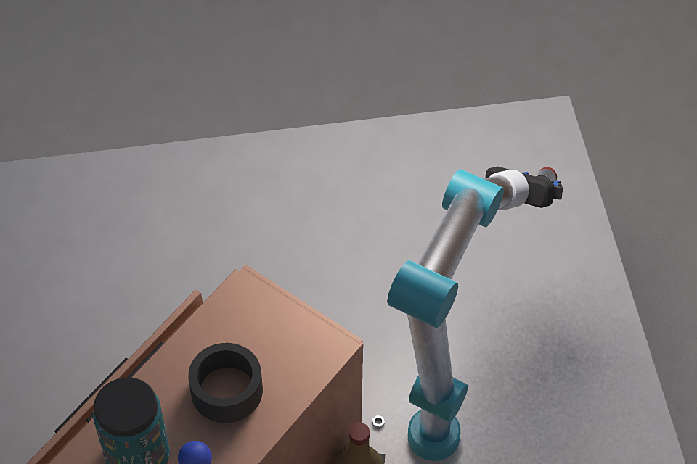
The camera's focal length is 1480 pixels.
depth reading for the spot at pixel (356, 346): 6.9 ft
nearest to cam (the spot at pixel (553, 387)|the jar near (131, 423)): The jar near (131, 423)
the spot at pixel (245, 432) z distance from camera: 6.7 ft
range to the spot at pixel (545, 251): 9.0 ft
